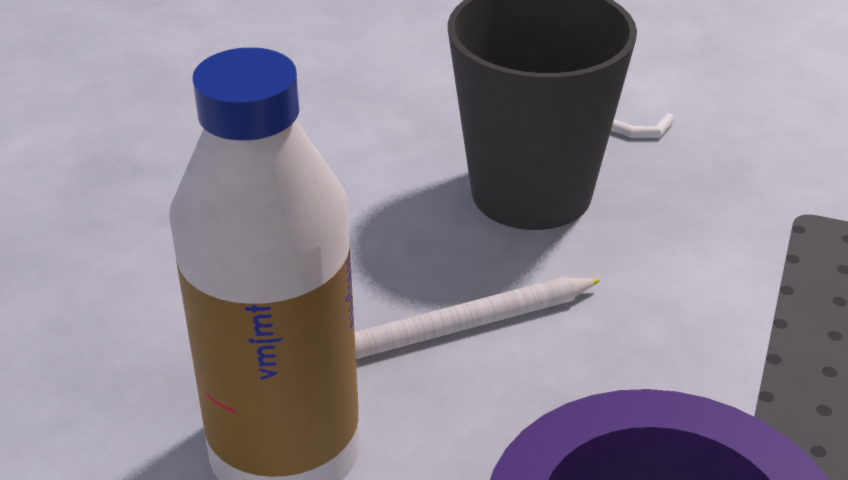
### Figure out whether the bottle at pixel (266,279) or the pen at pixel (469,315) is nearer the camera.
the bottle

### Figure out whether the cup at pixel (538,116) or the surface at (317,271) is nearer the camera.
the surface at (317,271)

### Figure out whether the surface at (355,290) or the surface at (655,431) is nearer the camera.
the surface at (655,431)

